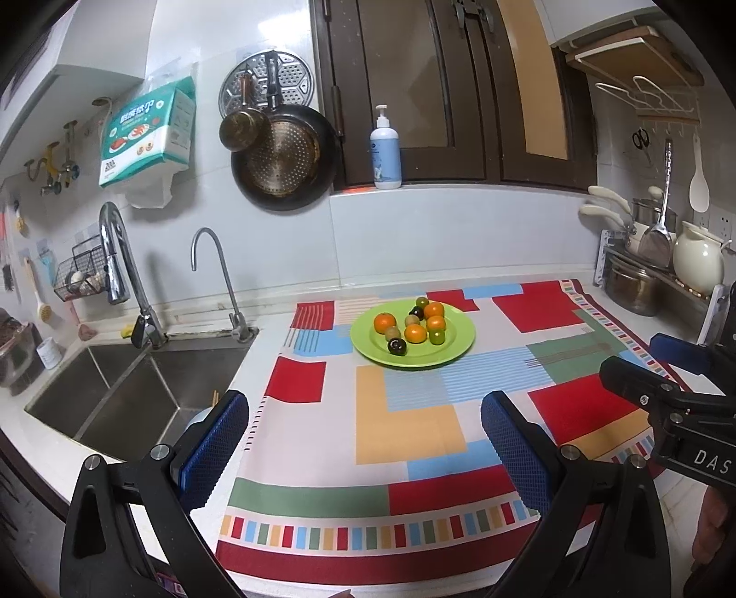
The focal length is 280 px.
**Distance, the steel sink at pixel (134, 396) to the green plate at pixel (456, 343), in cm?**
72.2 centimeters.

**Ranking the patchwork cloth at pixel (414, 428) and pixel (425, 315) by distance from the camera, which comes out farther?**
Pixel (425, 315).

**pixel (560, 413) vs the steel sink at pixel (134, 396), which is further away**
The steel sink at pixel (134, 396).

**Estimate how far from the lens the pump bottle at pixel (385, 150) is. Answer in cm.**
50.3 centimeters.

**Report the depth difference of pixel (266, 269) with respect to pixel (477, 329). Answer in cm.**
11.6 centimeters.

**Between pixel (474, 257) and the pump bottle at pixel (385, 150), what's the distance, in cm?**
31.0 centimeters.

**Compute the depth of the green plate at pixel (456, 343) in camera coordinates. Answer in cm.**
44.9 centimeters.

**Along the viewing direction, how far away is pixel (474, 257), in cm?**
60.7 centimeters.

